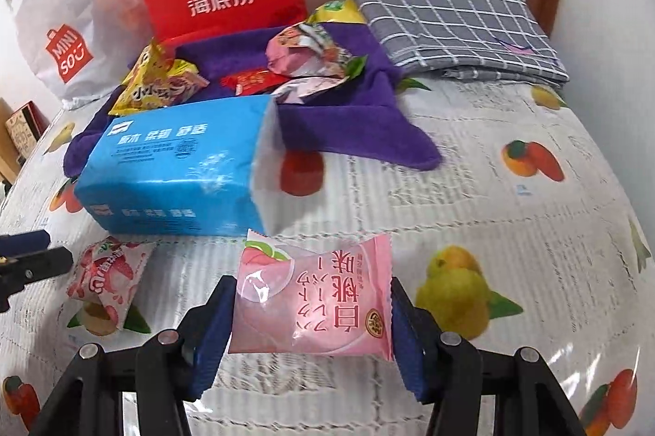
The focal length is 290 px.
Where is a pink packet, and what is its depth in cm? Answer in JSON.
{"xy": [328, 302], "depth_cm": 10.0}
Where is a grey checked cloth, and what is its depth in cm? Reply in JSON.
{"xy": [462, 25], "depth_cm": 30.4}
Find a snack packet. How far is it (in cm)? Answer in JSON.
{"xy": [158, 81], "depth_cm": 25.0}
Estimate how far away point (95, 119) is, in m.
0.258
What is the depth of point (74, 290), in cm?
15.6
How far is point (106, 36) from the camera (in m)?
0.288
